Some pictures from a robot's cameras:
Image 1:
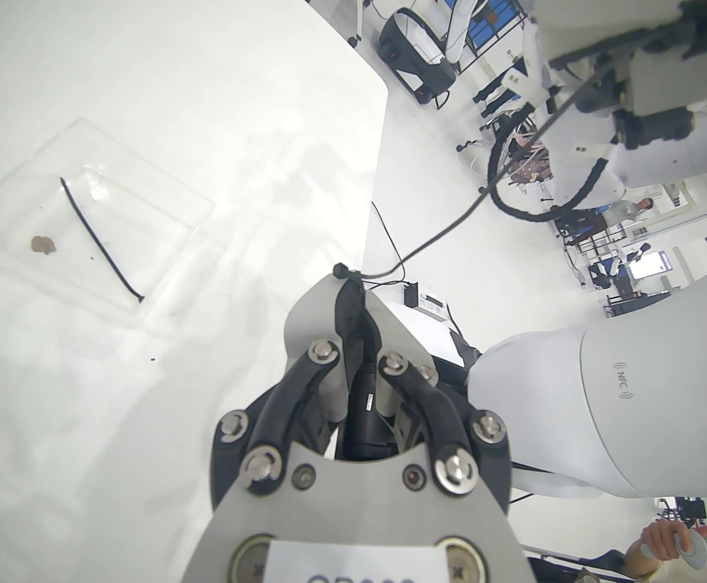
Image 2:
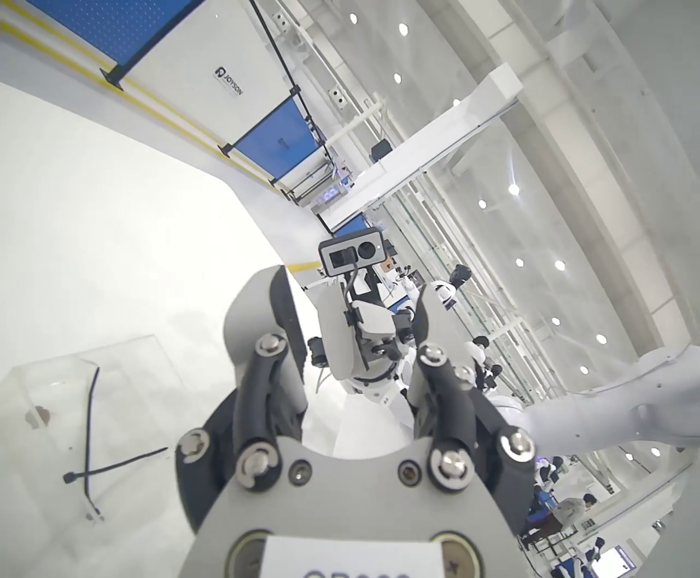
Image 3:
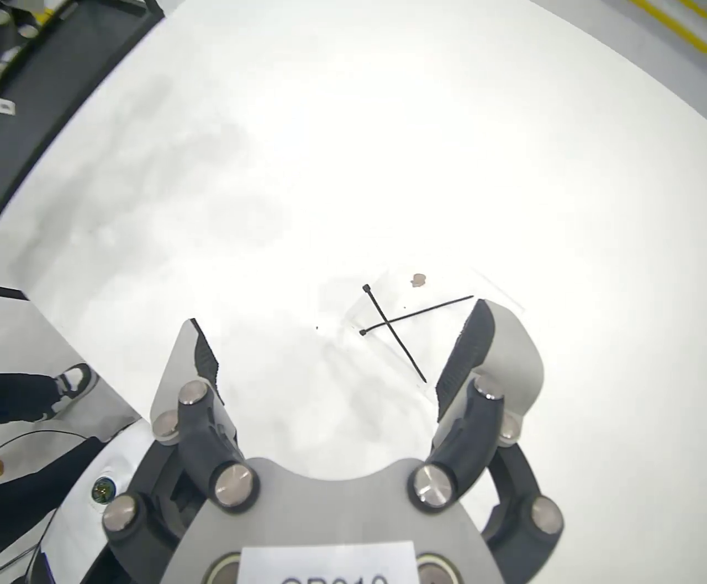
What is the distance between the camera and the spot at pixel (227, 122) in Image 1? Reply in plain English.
I'd estimate 26.1 cm.
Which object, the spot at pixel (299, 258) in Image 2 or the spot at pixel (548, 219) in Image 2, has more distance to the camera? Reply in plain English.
The spot at pixel (548, 219) in Image 2 is the farther one.
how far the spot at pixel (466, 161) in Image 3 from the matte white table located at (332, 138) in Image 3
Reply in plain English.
That's roughly 13.4 cm.
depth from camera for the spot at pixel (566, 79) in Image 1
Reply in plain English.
Close to 14.6 cm.
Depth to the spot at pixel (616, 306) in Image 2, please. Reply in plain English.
Approximately 408.9 cm.
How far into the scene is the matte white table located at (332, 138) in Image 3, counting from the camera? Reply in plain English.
The matte white table located at (332, 138) in Image 3 sits about 26.6 cm away.
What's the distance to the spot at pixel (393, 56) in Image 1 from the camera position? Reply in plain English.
Somewhere near 193.8 cm.
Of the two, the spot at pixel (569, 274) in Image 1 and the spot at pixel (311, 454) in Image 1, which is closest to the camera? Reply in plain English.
Going with the spot at pixel (311, 454) in Image 1.
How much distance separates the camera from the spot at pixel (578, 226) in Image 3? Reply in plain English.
Roughly 24.0 cm from the viewpoint.
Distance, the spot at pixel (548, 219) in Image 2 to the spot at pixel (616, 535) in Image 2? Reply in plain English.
Best guess: 519.4 cm.
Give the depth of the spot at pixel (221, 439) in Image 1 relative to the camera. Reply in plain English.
Estimated at 6.8 cm.
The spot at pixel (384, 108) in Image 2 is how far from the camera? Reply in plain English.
The depth is 513.6 cm.
